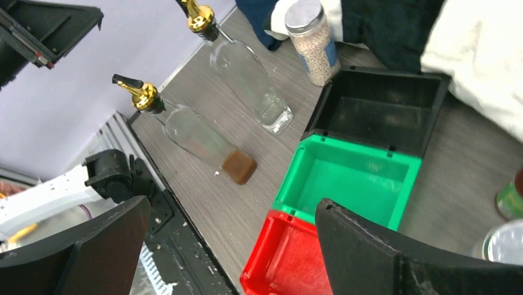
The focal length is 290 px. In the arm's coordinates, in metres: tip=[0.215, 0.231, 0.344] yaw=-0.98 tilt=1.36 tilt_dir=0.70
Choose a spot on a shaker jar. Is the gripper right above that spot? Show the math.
Shaker jar: at (304, 17)
Where the gripper would land: (336, 268)
Gap right in the picture ~ 0.032 m (measured in the arm's xy plane; from this camera angle, the point appears left of the landing spot)
Gap up in the picture ~ 0.326 m
Picture right, in the arm's axes = (cos(yaw), sin(yaw)) = (cos(-0.98), sin(-0.98)) = (0.557, -0.830)
Picture up, in the arm's axes = (-sin(yaw), cos(yaw)) = (0.830, 0.557)
Move = gap right * picture right + gap up * picture up = 0.032 * (0.557, -0.830) + 0.326 * (0.830, 0.557) = (0.288, 0.155) m
New position = tip + move = (0.215, 0.231) + (0.288, 0.155) = (0.503, 0.386) m
Length of the move = sqrt(0.288**2 + 0.155**2) = 0.327 m
Lined up (within 0.02 m)? 0.327 >= 0.02, so no
